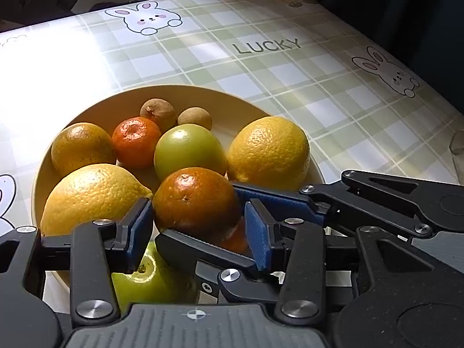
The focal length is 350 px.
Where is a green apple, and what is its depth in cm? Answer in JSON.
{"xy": [188, 152], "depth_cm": 21.0}
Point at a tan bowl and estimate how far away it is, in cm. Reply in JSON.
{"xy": [228, 101], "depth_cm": 28.0}
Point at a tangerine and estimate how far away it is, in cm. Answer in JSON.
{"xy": [137, 140], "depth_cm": 22.8}
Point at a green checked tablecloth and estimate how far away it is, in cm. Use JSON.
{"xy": [297, 71], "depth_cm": 36.6}
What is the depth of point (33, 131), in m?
0.263
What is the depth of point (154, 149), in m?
0.230
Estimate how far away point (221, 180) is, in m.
0.158
